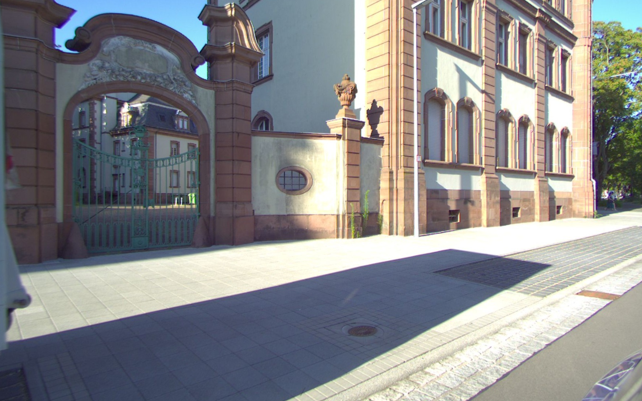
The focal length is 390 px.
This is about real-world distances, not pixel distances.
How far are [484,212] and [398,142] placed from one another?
5934 mm

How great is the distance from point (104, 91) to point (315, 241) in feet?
20.6

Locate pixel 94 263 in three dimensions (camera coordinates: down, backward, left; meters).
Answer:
(1.16, -7.23, 4.36)

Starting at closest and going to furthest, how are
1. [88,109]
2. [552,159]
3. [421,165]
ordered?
1. [421,165]
2. [552,159]
3. [88,109]

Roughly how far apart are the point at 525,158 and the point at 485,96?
505cm

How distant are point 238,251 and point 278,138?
3.58m

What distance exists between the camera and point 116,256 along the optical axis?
8106 mm

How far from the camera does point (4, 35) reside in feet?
5.74

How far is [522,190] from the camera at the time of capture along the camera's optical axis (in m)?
18.6

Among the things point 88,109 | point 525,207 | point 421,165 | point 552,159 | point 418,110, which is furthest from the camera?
point 88,109

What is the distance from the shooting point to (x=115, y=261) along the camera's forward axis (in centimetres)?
746

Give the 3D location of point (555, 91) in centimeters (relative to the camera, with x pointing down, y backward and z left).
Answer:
(-556, -2121, -1239)

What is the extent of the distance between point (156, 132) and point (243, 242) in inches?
1896

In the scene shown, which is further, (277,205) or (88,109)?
(88,109)

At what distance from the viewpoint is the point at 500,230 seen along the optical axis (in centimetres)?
1415

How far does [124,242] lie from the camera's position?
9.79 m

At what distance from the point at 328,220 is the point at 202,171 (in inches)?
152

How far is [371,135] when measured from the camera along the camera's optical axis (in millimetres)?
12880

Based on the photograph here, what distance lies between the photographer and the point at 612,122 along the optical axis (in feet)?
169

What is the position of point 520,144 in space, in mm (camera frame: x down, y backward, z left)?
(-2493, -18442, -9136)

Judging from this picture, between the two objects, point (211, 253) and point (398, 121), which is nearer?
point (211, 253)

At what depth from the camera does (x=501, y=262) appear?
8.29 meters
